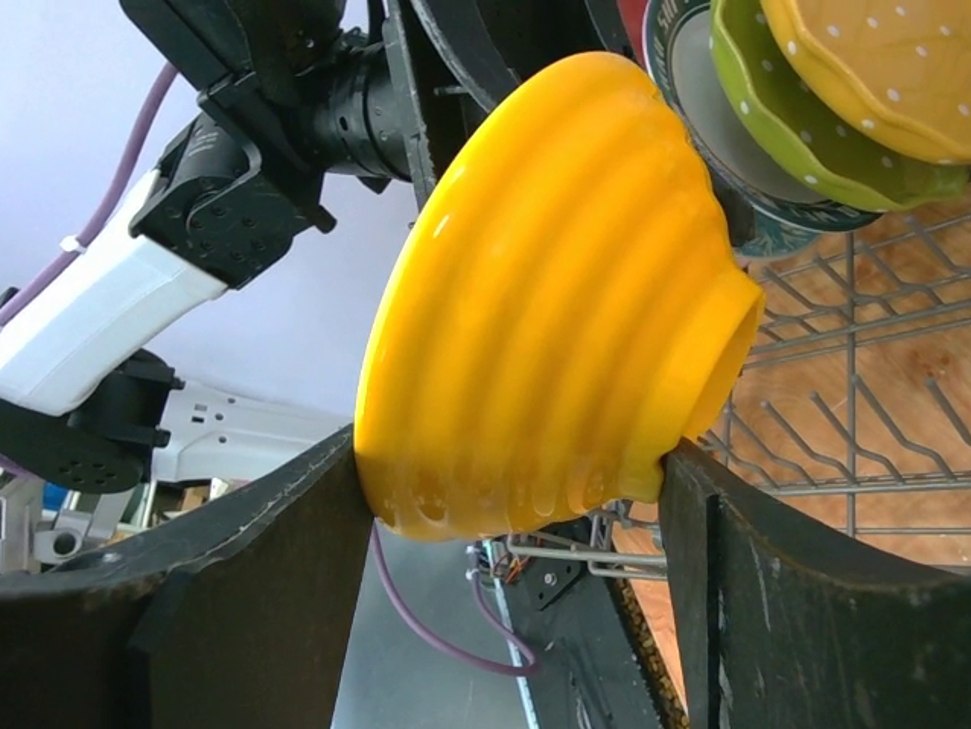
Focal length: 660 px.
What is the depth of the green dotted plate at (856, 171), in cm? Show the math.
Actual size ≈ 14.3 cm
Opposite edges: (712, 38), (919, 204)
Apparent size = √((919 − 712)² + (204 − 38)²) = 265 px
Depth = focal length × actual size / apparent size = 660 × 14.3 / 265 = 35.6 cm
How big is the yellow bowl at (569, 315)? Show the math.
Actual size ≈ 9.9 cm
Opposite edges: (461, 538), (667, 108)
Apparent size = √((667 − 461)² + (538 − 108)²) = 477 px
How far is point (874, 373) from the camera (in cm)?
43.0
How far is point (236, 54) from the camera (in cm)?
25.4
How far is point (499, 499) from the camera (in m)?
0.13
